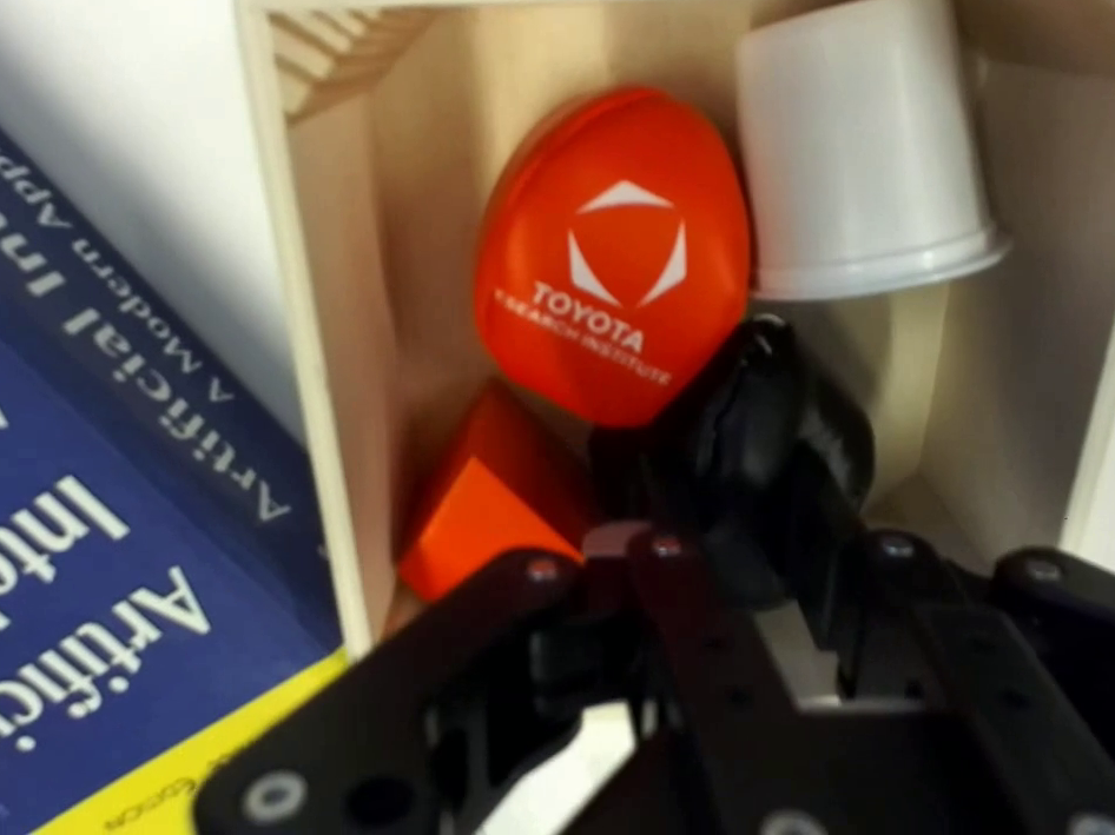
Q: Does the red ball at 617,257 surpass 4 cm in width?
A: Yep.
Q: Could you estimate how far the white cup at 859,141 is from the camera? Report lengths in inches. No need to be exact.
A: 6 in.
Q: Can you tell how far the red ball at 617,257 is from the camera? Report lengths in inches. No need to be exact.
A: 6 in.
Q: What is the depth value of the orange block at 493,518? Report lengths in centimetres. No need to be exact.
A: 16 cm.
